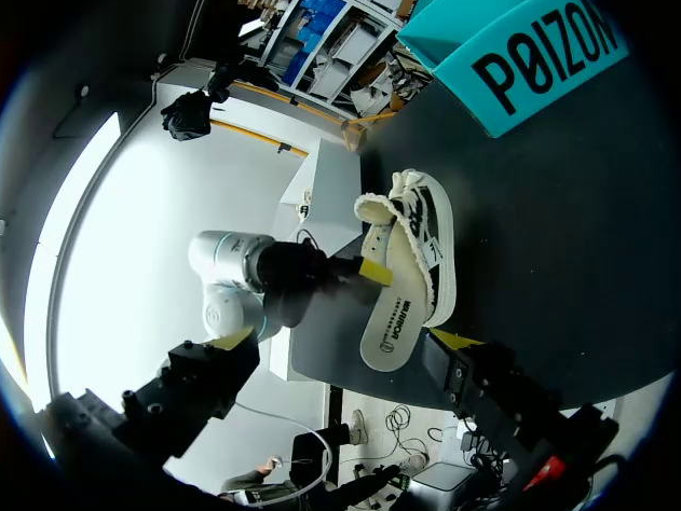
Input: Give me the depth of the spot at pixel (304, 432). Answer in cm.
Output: about 139cm
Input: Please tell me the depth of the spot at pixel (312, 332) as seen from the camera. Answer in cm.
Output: about 64cm
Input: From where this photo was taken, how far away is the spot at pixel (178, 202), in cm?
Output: about 136cm
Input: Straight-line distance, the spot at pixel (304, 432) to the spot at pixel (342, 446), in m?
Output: about 0.33m
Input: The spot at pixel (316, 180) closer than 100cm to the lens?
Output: yes
